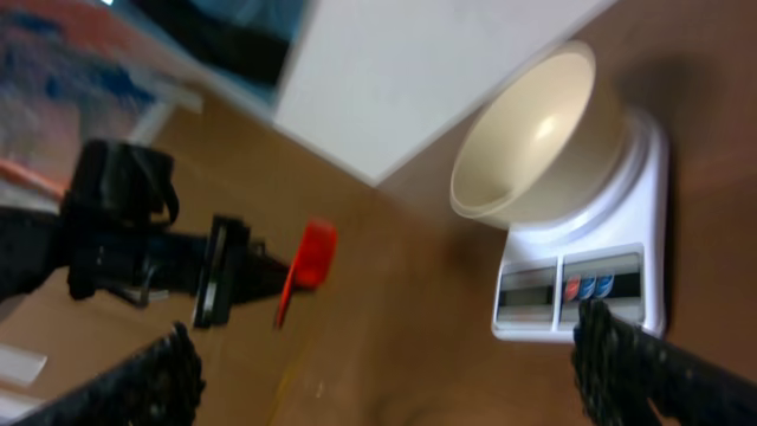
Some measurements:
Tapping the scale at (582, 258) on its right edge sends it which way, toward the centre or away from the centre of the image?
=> Toward the centre
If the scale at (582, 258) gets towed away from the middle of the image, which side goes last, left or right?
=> Left
